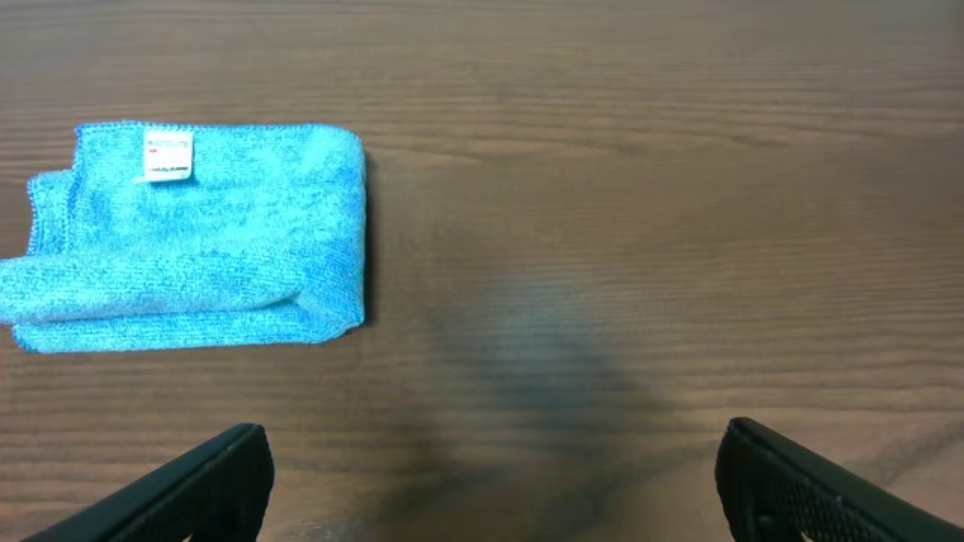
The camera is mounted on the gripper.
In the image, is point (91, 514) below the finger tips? yes
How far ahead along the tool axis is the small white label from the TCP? 7.0 inches
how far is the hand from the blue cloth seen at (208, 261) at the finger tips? 6.7 inches
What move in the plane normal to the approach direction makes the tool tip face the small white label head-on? left by 6.3 inches / up by 0.8 inches
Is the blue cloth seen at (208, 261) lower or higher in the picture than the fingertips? higher
